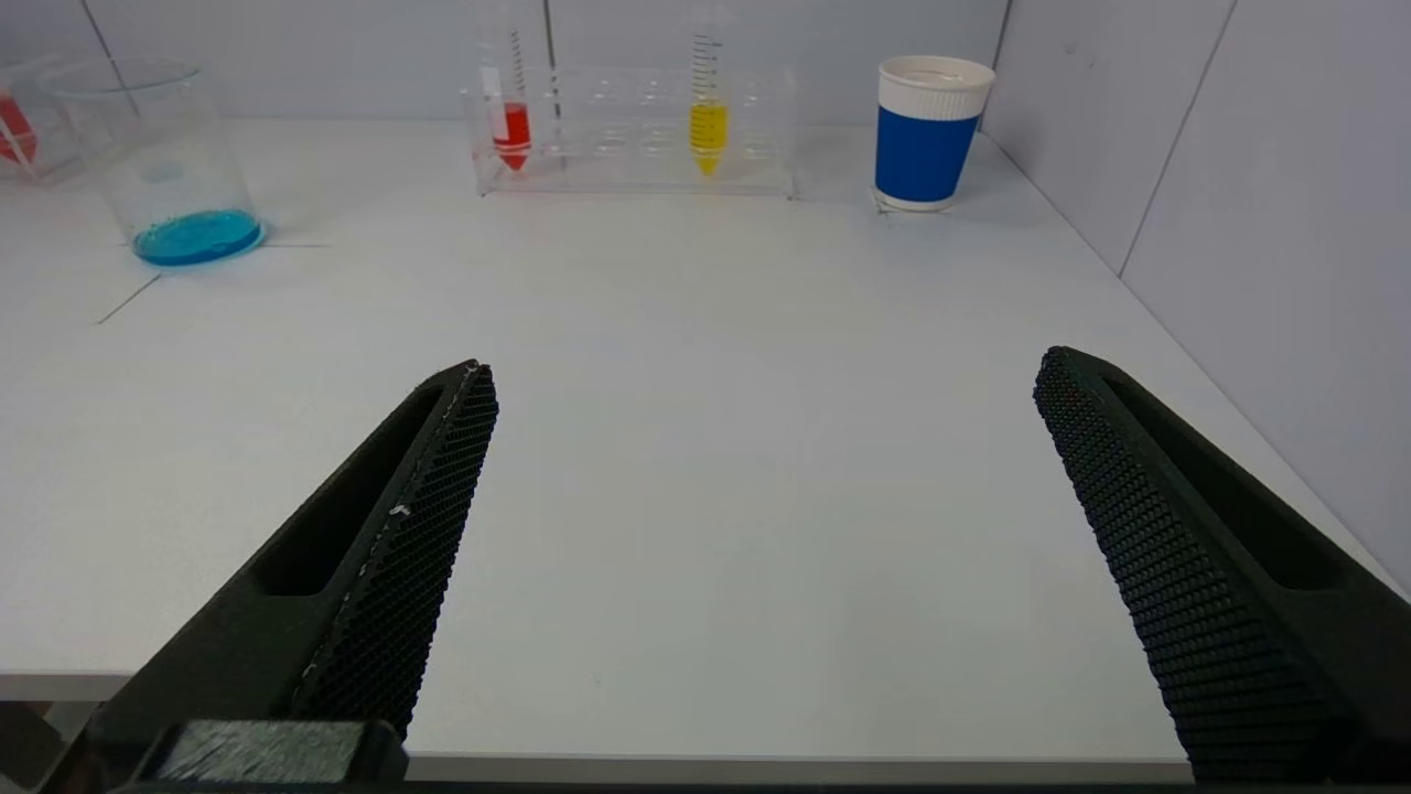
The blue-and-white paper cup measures 2.5 inches across.
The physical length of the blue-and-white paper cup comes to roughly 4.3 inches.
